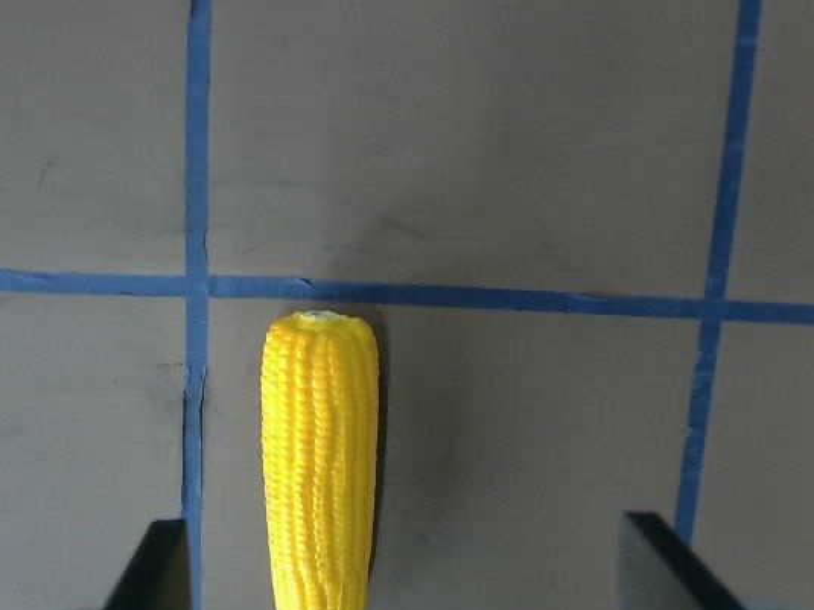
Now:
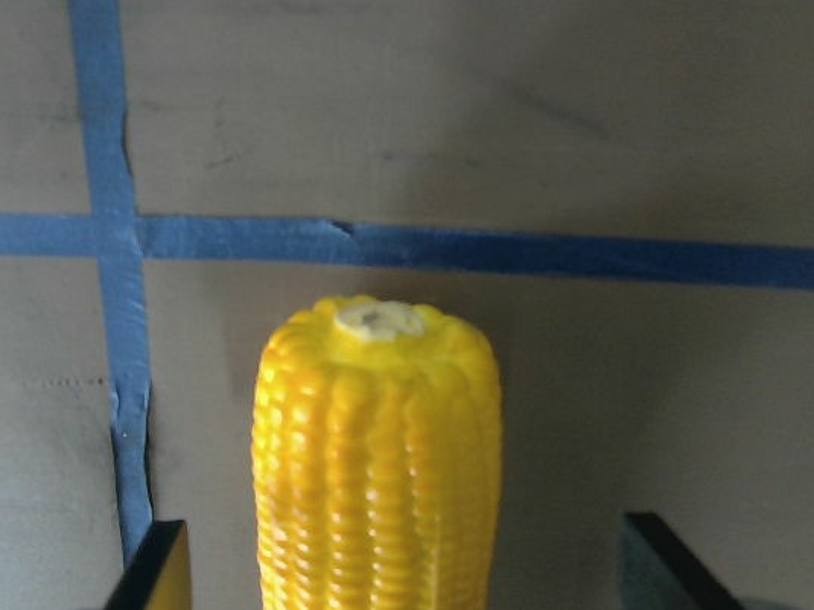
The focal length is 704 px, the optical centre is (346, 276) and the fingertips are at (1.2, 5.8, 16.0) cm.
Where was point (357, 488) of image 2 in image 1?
[307, 379]
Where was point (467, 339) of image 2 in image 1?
[360, 324]
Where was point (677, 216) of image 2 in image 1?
[462, 275]
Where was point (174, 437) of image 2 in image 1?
[217, 396]
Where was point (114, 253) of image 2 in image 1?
[195, 294]
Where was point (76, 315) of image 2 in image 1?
[172, 327]
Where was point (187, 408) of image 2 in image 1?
[225, 379]
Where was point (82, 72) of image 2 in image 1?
[188, 210]
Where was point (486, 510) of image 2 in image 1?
[369, 404]
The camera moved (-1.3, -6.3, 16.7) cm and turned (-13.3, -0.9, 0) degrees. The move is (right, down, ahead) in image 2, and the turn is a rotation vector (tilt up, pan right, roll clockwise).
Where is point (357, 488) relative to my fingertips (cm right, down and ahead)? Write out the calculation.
Same point in image 1: (307, 379)
Lens distortion: small
With the camera's turn undone = (307, 379) rotated by (13.3, 0.9, 0) degrees = (318, 215)
Shift in y = 215 - 488 = -273 px
Pixels from centre = 215 - 276 = -61 px
Depth = (focal length * move down - pixels from centre * move ahead) / shift = (704 * (-6.3) - (-61) * 16.7) / (-273) = (-4435.2 - (-1018.7)) / (-273) = -3416.5 / (-273) = 12.5 cm
Right of the camera = (x - centre x) * depth / focal length = (357 - 346) * 12.5 / 704 = 0.2 cm
Down from the camera = (y - centre y) * depth / focal length = (488 - 276) * 12.5 / 704 = 3.8 cm
Offset = (right, down, depth) - fingertips = (0.2, 3.8, 12.5) - (1.2, 5.8, 16.0) = (-1.0, -2.0, -3.5) cm
If I closed now, would that point be between the fingertips? no
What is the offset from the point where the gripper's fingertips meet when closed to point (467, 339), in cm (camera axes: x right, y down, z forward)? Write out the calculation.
Same point in image 1: (360, 324)
Lens distortion: small
With the camera's turn undone = (360, 324) rotated by (13.3, 0.9, 0) degrees = (371, 159)
Shift in y = 159 - 339 = -180 px
Pixels from centre = 159 - 276 = -117 px
Depth = (focal length * move down - pixels from centre * move ahead) / shift = (704 * (-6.3) - (-117) * 16.7) / (-180) = (-4435.2 - (-1953.9)) / (-180) = -2481.3 / (-180) = 13.8 cm
Right of the camera = (x - centre x) * depth / focal length = (467 - 346) * 13.8 / 704 = 2.4 cm
Down from the camera = (y - centre y) * depth / focal length = (339 - 276) * 13.8 / 704 = 1.2 cm
Offset = (right, down, depth) - fingertips = (2.4, 1.2, 13.8) - (1.2, 5.8, 16.0) = (1.2, -4.6, -2.2) cm
If I closed now, would that point be between the fingertips? no
